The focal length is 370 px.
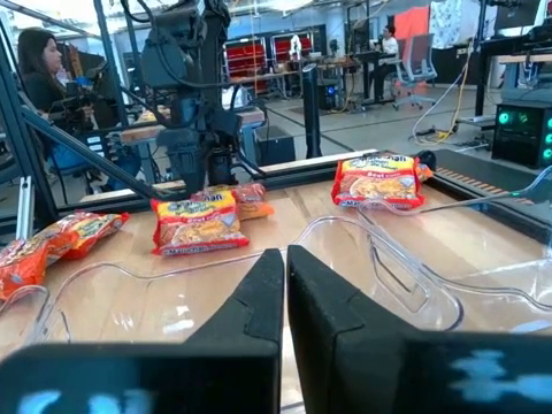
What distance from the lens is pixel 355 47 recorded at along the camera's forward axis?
5.071 meters

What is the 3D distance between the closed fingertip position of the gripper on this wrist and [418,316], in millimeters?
304

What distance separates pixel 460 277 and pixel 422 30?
16.283ft

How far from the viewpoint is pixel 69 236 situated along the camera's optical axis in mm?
536

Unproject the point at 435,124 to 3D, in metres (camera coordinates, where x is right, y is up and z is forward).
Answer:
(1.815, 0.945, 4.474)

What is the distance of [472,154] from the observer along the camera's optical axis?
3644mm

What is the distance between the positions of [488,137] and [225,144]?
3937 millimetres

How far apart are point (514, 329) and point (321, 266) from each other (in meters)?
0.332

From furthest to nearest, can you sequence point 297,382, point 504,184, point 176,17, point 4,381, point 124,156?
point 504,184
point 124,156
point 176,17
point 297,382
point 4,381

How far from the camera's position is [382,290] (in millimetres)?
413

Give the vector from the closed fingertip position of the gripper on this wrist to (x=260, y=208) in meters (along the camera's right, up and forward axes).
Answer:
(-0.027, 0.016, 0.508)

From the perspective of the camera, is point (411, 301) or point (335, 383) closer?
point (335, 383)

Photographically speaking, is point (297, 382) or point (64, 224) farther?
point (64, 224)

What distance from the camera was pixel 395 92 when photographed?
535.3cm

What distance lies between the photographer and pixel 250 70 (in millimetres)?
4849

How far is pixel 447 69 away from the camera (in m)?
4.790

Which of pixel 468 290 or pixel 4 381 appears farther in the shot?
pixel 468 290

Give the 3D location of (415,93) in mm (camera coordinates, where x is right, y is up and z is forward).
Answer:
(1880, 1538, 5263)

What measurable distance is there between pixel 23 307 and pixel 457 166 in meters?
3.511

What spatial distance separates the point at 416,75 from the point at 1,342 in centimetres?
520.7

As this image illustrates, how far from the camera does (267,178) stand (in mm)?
778

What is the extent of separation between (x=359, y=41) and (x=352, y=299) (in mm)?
5536

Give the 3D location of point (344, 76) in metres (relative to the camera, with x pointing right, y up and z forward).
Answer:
(0.930, 1.803, 5.272)

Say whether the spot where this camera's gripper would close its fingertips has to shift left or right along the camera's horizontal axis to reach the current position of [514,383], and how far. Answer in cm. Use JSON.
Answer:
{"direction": "right", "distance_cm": 2.3}

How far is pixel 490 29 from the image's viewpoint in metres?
3.870

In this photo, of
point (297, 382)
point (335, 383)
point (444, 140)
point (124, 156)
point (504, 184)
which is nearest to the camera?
point (335, 383)

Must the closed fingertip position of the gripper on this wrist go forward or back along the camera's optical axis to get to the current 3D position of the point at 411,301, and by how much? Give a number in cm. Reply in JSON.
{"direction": "forward", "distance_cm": 28.1}
